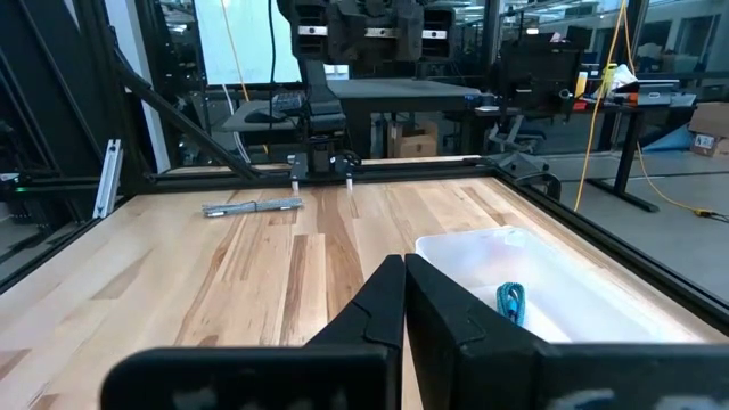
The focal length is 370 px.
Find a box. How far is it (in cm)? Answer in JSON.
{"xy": [710, 120], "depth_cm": 357.8}
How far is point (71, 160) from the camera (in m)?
2.450
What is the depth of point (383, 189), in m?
0.712
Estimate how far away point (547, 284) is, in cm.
39.4
